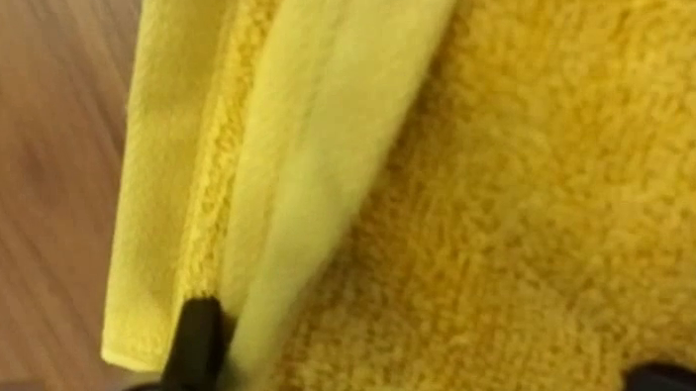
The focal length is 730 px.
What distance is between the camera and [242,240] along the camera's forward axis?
0.470 ft

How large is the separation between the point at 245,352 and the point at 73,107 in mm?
66

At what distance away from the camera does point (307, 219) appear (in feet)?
0.449

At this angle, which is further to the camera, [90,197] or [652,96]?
[90,197]

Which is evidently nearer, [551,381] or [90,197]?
[551,381]

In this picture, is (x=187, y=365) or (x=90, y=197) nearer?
(x=187, y=365)

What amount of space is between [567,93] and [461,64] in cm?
1.9

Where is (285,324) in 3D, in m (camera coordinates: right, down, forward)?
(-0.012, 0.025, 0.141)

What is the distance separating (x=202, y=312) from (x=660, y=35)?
0.095m

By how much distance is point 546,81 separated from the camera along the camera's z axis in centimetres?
13.0

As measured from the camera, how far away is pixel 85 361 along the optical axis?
17.2 cm

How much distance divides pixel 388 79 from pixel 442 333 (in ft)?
0.161

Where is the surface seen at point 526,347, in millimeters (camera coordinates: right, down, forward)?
(33, 29, 137)

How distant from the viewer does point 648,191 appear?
0.415ft

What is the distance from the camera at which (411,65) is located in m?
0.130

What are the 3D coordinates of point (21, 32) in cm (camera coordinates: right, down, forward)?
(-7.1, -3.5, 15.6)

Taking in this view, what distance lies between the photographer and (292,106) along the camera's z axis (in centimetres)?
13.7

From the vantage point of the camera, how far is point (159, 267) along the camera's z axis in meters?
0.152

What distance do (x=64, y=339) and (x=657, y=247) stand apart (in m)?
0.132

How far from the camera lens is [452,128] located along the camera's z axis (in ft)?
0.442
